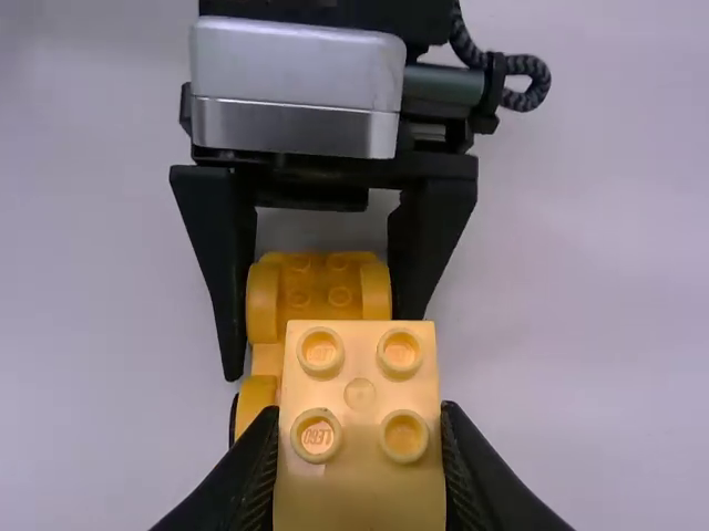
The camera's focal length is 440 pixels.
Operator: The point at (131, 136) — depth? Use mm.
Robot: 241 mm
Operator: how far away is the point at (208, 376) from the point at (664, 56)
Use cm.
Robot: 36.8 cm
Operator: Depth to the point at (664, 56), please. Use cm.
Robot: 30.9 cm
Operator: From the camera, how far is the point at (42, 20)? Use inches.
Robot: 11.4 in
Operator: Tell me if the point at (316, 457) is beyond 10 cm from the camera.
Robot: no
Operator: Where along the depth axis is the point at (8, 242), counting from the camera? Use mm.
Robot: 203 mm
